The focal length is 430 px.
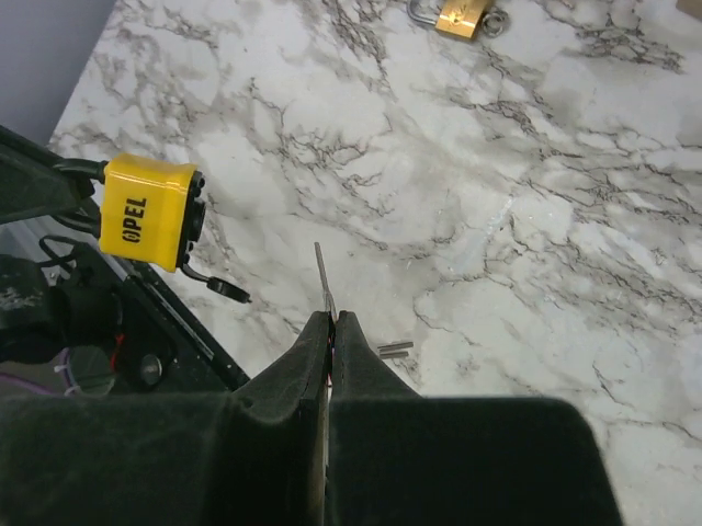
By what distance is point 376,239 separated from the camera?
34.8cm

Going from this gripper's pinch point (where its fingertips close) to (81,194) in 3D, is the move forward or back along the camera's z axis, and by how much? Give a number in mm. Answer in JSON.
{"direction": "forward", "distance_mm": 38}

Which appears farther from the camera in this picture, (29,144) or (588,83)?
(588,83)

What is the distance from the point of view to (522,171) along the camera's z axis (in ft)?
0.995

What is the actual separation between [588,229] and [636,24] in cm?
13.7

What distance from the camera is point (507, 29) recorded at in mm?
313

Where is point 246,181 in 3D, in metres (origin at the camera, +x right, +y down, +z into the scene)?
(-0.102, -0.080, 0.408)

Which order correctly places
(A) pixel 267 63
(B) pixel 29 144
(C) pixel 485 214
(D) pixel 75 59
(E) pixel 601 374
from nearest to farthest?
1. (B) pixel 29 144
2. (E) pixel 601 374
3. (C) pixel 485 214
4. (A) pixel 267 63
5. (D) pixel 75 59

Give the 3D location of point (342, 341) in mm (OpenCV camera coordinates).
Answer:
(-3, 20, 112)

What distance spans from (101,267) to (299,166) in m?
0.276

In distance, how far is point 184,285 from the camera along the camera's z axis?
1.423ft

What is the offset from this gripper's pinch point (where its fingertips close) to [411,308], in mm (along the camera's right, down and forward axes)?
(51, 14, 183)

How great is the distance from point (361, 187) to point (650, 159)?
202mm

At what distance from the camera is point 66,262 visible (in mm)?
510

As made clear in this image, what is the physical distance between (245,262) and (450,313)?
19.6 centimetres

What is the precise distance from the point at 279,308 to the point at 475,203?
7.47 inches

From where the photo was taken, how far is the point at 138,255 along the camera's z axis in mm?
194

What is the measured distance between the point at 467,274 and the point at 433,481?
296 mm

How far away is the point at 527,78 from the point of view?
305 mm

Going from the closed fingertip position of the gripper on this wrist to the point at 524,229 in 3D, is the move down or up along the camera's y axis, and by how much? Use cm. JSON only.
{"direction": "up", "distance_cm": 4.5}

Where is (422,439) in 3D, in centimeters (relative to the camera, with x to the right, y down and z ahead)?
(0.5, 1.3, 3.2)

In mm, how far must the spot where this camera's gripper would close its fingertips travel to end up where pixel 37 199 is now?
139

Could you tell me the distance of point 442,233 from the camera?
1.067 ft

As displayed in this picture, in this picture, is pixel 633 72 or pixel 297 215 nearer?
pixel 633 72

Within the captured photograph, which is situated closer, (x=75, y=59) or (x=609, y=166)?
(x=609, y=166)

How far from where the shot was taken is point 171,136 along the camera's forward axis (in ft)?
1.489

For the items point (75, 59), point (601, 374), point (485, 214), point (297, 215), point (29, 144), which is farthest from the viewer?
point (75, 59)
